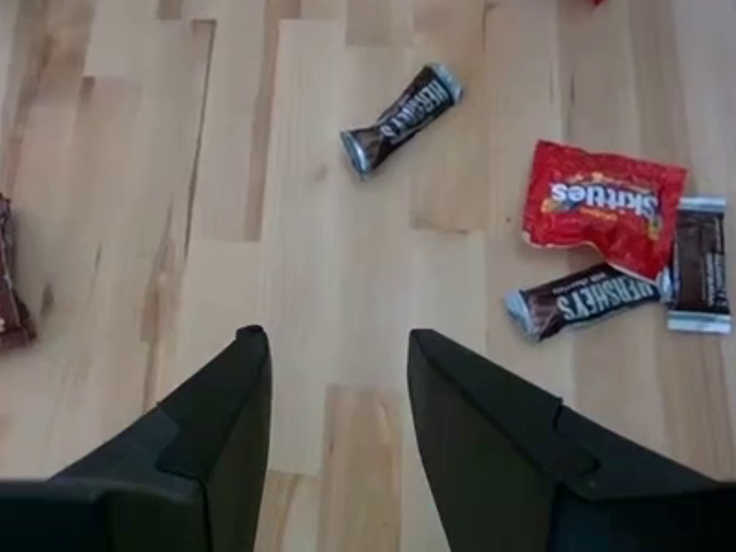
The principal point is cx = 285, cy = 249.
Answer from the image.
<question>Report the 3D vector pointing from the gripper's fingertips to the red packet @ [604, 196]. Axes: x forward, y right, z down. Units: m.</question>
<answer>(0.223, 0.167, -0.049)</answer>
